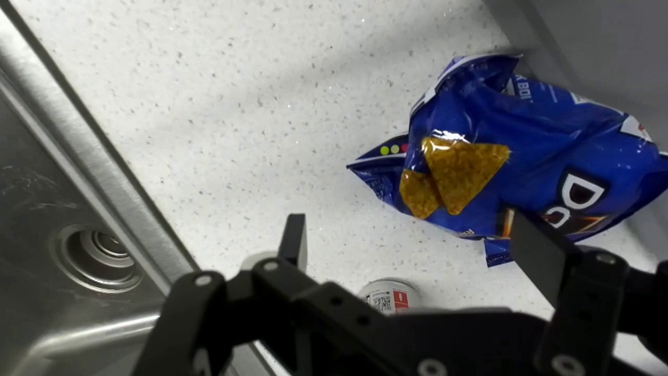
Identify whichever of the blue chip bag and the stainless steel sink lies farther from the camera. stainless steel sink
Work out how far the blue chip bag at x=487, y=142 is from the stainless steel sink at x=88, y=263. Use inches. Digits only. 21.4
